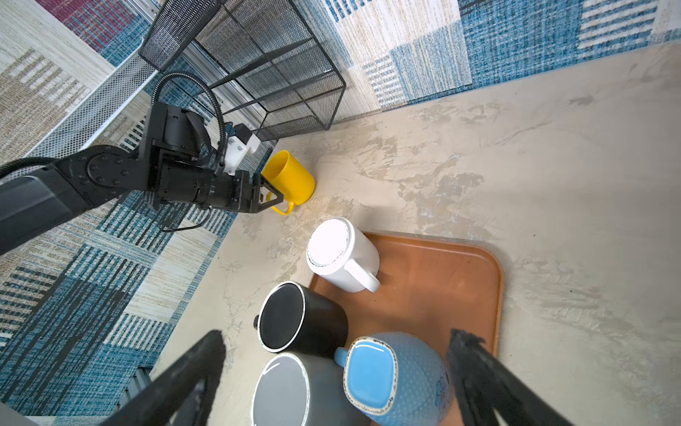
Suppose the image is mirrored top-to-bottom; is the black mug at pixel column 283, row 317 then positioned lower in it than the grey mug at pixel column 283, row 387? yes
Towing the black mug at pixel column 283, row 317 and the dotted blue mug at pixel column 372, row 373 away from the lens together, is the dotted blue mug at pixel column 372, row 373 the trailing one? yes
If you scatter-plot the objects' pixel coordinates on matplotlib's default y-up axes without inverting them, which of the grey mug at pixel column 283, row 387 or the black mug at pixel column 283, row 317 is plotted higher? the grey mug
